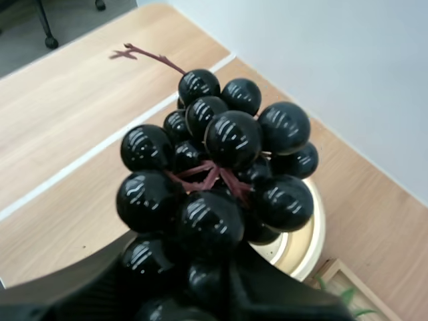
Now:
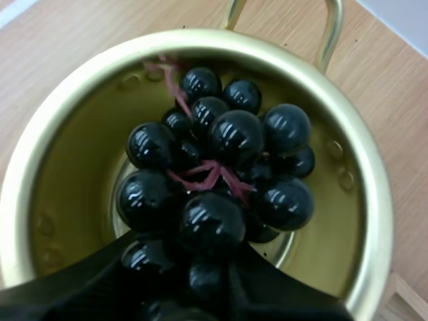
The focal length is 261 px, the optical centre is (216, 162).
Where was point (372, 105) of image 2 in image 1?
[329, 174]
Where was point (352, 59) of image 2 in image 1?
[318, 149]
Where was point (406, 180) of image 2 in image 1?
[349, 215]
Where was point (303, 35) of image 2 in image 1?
hidden
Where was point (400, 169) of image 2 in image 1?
[346, 209]
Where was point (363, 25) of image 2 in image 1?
[323, 132]
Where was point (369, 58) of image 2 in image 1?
[327, 149]
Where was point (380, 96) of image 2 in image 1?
[333, 169]
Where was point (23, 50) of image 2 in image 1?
hidden
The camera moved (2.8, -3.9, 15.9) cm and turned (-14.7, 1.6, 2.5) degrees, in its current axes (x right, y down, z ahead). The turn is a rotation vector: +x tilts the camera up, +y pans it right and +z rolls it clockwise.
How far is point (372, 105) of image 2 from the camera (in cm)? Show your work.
In image 1: (329, 174)
Lens distortion: small
Without the rotation = (329, 174) rotated by (14.7, -1.6, -2.5) degrees = (322, 102)
Disparity in x = 322 - 372 = -50 px
Pixels from centre = 322 - 216 = 106 px
Depth = (focal length * move right - pixels from centre * move ahead) / disparity = (261 * 2.8 - 106 * 15.9) / (-50) = (730.8 - 1685.4) / (-50) = -954.6 / (-50) = 19.1 cm
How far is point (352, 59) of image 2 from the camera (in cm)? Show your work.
In image 1: (318, 149)
Lens distortion: small
Without the rotation = (318, 149) rotated by (14.7, -1.6, -2.5) degrees = (312, 75)
Disparity in x = 312 - 352 = -40 px
Pixels from centre = 312 - 216 = 96 px
Depth = (focal length * move right - pixels from centre * move ahead) / disparity = (261 * 2.8 - 96 * 15.9) / (-40) = (730.8 - 1526.4) / (-40) = -795.6 / (-40) = 19.9 cm
